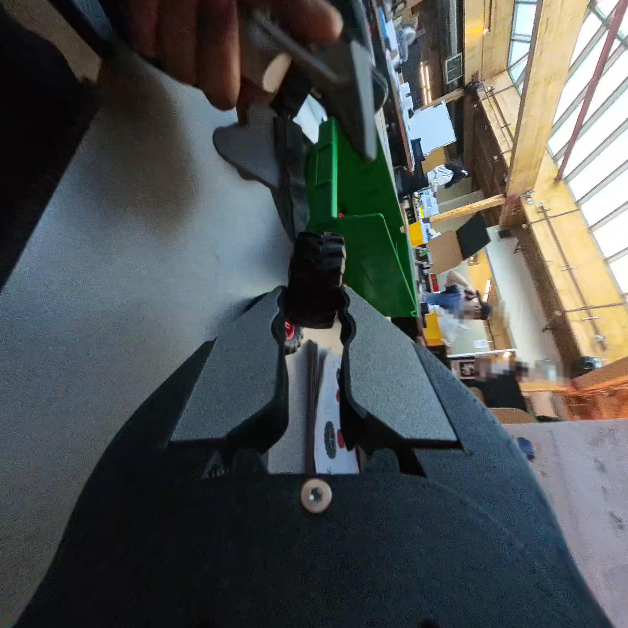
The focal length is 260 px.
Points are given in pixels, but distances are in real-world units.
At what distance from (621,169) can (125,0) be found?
7.833 metres

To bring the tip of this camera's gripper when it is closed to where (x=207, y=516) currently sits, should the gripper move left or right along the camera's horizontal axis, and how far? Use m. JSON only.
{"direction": "left", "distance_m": 0.018}

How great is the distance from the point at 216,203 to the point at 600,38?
26.017ft

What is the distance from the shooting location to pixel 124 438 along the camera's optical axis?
0.063 metres

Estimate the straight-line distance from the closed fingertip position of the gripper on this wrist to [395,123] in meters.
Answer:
3.677

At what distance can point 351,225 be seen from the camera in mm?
303

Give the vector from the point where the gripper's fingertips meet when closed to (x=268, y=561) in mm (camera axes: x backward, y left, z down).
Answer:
(111, 7, 53)

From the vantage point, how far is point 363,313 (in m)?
0.110

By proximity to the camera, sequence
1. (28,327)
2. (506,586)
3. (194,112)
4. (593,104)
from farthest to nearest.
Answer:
1. (593,104)
2. (194,112)
3. (28,327)
4. (506,586)

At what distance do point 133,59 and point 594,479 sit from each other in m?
0.777

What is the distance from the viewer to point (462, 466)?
0.192ft

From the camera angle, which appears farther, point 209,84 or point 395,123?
point 395,123

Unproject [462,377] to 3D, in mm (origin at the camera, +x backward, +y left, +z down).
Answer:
(-2305, -1295, 559)

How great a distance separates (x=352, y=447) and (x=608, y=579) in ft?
1.488

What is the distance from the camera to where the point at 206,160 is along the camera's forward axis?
8.03 inches

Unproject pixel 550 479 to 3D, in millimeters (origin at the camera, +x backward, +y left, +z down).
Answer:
(-423, -380, 265)

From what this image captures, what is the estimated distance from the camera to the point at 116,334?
5.03 inches

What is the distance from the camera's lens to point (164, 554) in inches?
1.67

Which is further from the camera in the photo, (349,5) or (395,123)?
(395,123)

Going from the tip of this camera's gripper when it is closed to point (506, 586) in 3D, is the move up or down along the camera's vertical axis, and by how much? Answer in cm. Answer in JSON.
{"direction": "down", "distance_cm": 5.5}

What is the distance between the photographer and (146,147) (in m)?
0.160

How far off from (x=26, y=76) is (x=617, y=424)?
0.840m

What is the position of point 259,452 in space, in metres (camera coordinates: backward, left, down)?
(-0.074, 0.015, 0.039)

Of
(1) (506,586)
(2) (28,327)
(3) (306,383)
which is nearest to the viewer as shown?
(1) (506,586)

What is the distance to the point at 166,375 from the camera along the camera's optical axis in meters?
0.146

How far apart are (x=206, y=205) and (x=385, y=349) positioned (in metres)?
0.176

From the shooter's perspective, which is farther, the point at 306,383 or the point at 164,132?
the point at 306,383
